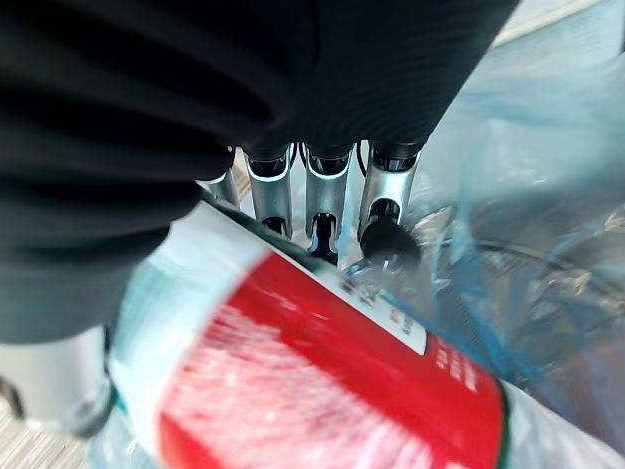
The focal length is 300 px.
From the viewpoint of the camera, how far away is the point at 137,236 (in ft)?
0.202

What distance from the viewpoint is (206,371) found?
0.228 ft

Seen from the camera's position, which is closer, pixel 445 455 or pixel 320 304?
pixel 445 455

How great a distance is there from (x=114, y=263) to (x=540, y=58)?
0.250m

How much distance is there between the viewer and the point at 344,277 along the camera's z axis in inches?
3.98

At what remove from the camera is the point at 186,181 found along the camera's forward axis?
61 millimetres

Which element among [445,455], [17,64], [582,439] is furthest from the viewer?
[582,439]

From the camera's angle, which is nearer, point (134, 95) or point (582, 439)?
point (134, 95)

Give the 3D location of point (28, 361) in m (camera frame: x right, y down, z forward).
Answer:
(-0.065, 0.029, 0.065)

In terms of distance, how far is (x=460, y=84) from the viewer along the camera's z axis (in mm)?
70

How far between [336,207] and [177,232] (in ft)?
0.224

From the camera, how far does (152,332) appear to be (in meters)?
0.074

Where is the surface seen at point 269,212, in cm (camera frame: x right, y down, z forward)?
(-1.8, -0.9, 12.5)

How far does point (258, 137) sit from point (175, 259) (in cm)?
4.2

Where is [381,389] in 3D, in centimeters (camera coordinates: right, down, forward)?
(1.6, 3.7, 7.2)

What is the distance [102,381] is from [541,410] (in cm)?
12.2

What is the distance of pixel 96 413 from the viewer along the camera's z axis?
0.257 feet

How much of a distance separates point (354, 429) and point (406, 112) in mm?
74

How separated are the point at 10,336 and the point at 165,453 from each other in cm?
4.4

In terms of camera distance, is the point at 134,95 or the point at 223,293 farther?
the point at 223,293

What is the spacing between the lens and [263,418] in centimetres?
6.9

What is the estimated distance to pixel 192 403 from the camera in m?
0.069

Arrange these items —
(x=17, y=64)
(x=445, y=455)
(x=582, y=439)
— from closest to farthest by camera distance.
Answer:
(x=17, y=64) < (x=445, y=455) < (x=582, y=439)
